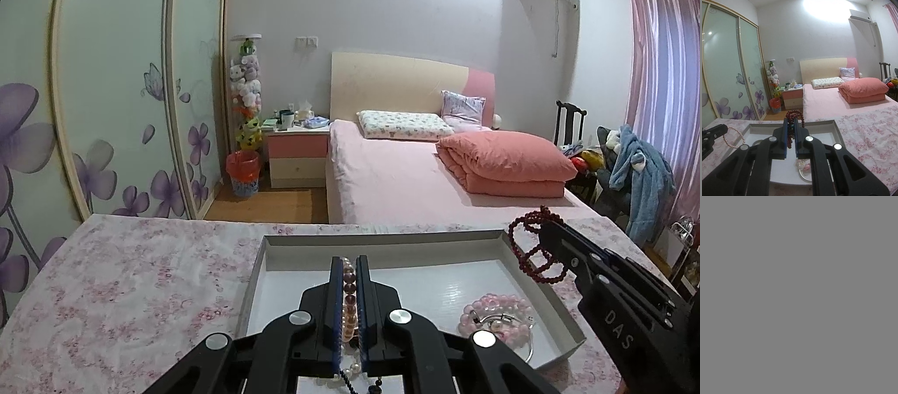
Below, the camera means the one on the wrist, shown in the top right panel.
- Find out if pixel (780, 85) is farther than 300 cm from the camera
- Nope
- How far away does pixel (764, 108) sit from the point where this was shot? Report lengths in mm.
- 1988 mm
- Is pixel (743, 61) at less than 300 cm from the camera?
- Yep
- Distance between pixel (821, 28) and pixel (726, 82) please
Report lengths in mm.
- 2286 mm
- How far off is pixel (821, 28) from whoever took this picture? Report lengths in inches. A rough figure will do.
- 69 in
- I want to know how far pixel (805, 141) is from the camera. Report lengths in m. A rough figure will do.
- 0.08 m
